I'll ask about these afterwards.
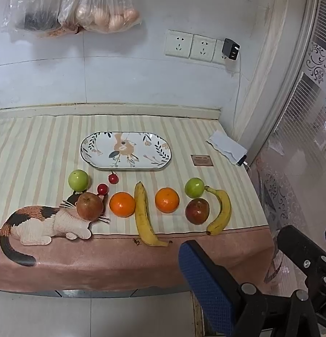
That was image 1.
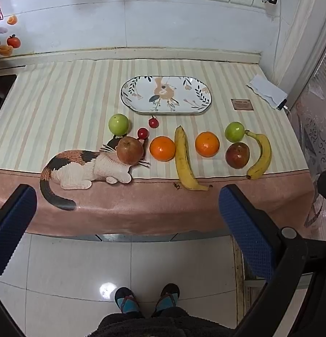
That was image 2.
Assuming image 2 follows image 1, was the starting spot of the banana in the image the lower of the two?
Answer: Yes
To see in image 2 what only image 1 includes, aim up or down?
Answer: Up
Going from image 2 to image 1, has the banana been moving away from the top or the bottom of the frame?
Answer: The top
